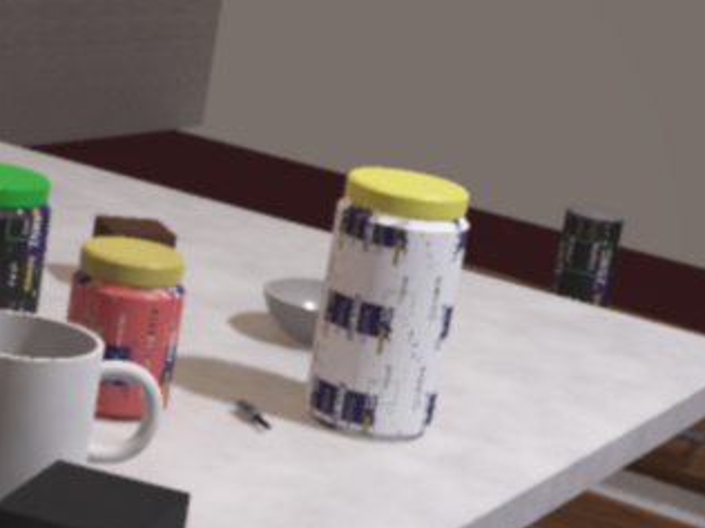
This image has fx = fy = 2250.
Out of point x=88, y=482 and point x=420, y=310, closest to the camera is point x=88, y=482.
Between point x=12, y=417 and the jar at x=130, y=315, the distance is 0.18 m.
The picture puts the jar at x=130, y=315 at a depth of 1.29 m.
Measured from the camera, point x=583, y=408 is 1.51 m away.
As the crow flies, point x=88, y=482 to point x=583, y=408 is 0.50 m.
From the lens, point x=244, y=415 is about 1.35 m away.
